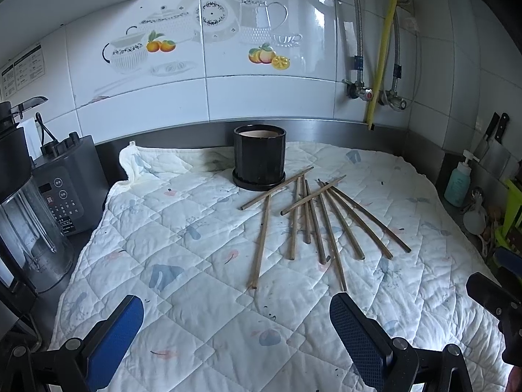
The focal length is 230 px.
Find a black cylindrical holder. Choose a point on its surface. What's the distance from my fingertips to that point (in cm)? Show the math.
Where the fingertips would meet: at (235, 288), depth ≈ 13.1 cm
Black cylindrical holder: at (260, 144), depth ≈ 38.5 cm
Ahead = object depth − fingertip depth = 38.5 − 13.1 = 25.4 cm
Right of the fingertips ≈ 4.5 cm
Down from the fingertips ≈ -18.8 cm
Total distance = √(ahead² + right² + down²) = √(25.4² + 4.5² + (-18.8)²) = 31.9 cm
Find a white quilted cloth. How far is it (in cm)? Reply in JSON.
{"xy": [226, 366], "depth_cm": 19.5}
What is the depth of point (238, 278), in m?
0.281
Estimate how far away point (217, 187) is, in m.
0.455
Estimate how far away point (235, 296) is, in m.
0.261
